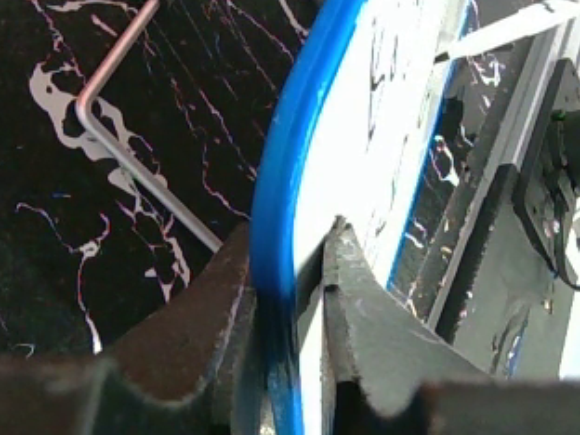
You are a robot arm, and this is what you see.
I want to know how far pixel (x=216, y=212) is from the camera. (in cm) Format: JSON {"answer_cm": 27.7}
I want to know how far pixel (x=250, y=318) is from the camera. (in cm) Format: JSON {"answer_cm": 10.3}
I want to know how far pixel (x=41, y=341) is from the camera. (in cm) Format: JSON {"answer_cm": 21.6}
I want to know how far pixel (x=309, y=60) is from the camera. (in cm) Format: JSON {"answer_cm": 10.1}
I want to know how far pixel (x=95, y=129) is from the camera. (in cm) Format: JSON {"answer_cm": 23.3}
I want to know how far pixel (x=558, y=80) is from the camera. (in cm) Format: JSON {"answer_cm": 57.1}
